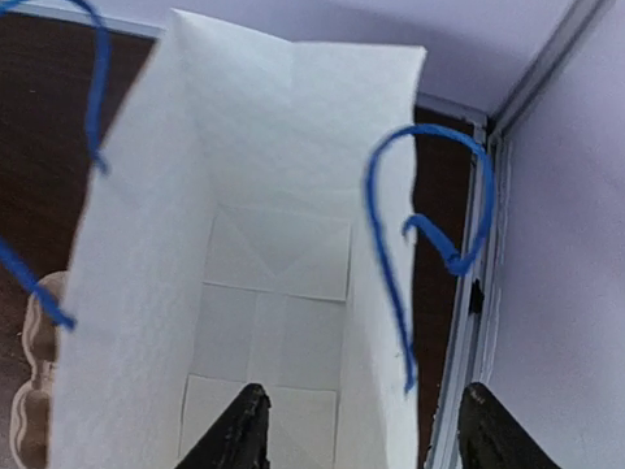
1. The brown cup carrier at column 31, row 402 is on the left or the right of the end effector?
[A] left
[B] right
A
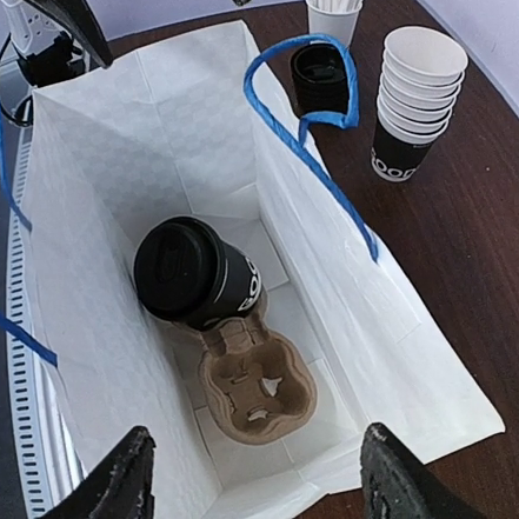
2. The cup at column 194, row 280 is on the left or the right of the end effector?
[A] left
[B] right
A
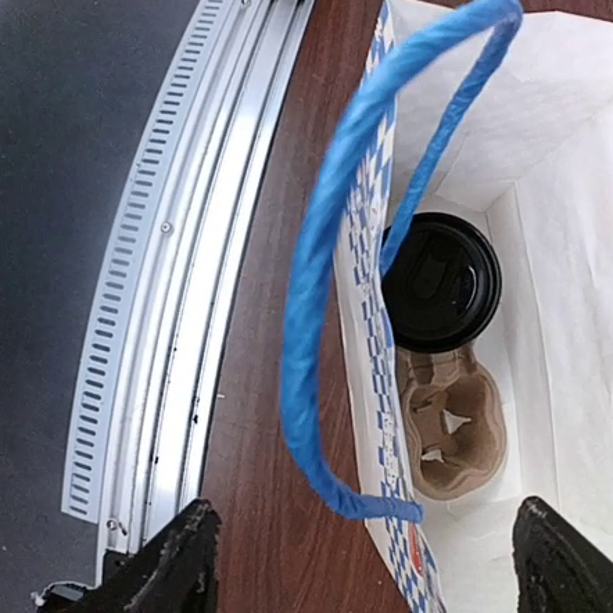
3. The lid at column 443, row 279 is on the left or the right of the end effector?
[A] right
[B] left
A
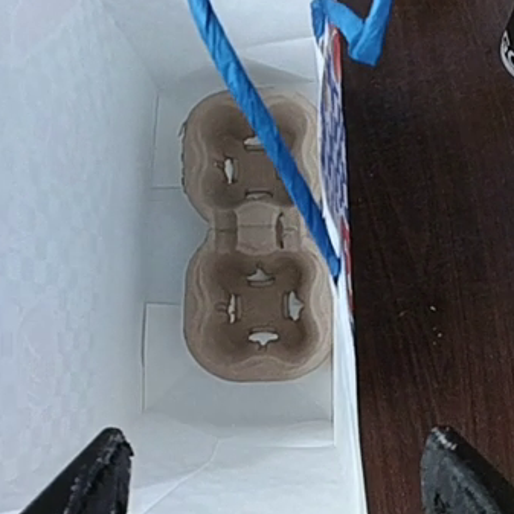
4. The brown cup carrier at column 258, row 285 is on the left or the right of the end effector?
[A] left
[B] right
A
